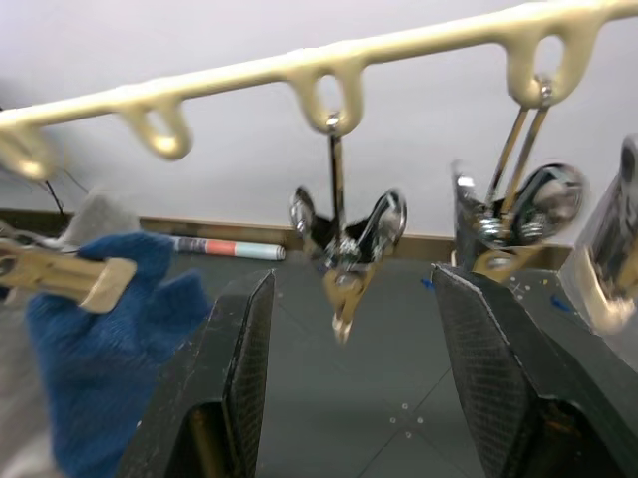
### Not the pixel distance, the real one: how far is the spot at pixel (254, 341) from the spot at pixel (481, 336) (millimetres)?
45 mm.

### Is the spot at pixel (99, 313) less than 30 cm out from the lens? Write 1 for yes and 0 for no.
1

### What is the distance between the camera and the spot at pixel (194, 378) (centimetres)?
6.3 cm.

